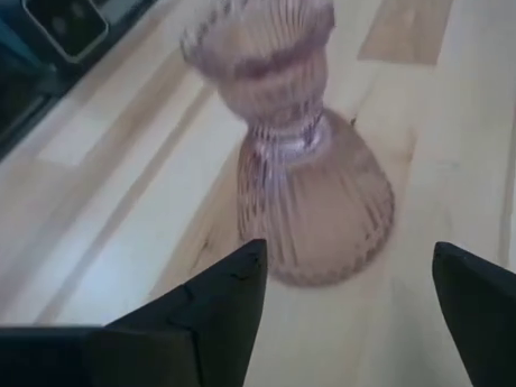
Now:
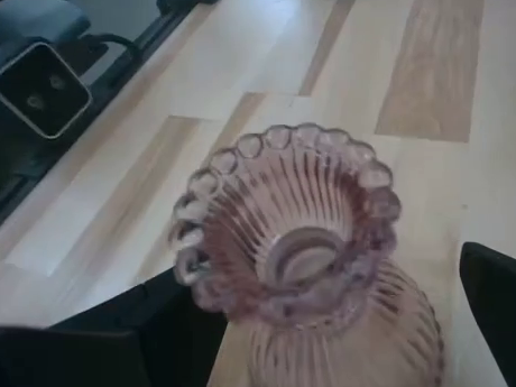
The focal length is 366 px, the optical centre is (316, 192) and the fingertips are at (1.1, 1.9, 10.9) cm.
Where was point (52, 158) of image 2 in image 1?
[68, 84]
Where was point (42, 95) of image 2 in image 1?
[64, 21]
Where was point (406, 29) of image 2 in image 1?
out of view
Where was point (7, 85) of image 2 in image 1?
[35, 7]
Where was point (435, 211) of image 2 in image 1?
[401, 116]
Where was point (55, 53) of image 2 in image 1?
out of view
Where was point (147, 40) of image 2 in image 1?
out of view
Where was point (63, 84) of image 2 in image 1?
[83, 13]
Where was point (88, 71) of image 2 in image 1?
[105, 3]
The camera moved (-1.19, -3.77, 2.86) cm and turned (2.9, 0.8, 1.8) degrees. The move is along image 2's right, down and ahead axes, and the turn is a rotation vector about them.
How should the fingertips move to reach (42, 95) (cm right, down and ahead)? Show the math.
Same point in image 1: (64, 21)
Lens distortion: small
Without the rotation = (64, 21) rotated by (-2.9, -0.8, -1.8) degrees = (57, 49)
Parallax in y = 49 - 95 = -46 px
Pixels from centre = 49 - 192 = -143 px
Depth = (focal length * move down - pixels from centre * move ahead) / parallax = (366 * (-3.77) - (-143) * 2.86) / (-46) = (-1379.82 - (-408.98)) / (-46) = -970.84 / (-46) = 21.1 cm
Right of the camera ~ -16.1 cm
Down from the camera ~ -5.7 cm
Offset = (right, down, depth) - fingertips = (-16.1, -5.7, 21.1) - (1.1, 1.9, 10.9) = (-17.2, -7.6, 10.2) cm
Between the fingers? no
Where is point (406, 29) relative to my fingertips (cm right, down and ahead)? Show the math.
Same point in image 1: out of view, so can't triangulate
Estimated depth ~ 23.6 cm
Right of the camera = (x - centre x) * depth / focal length = (406 - 316) * 23.6 / 366 = 5.8 cm
Down from the camera = (y - centre y) * depth / focal length = (29 - 192) * 23.6 / 366 = -10.5 cm
Offset = (right, down, depth) - fingertips = (5.8, -10.5, 23.6) - (1.1, 1.9, 10.9) = (4.7, -12.4, 12.7) cm
Between the fingers? no
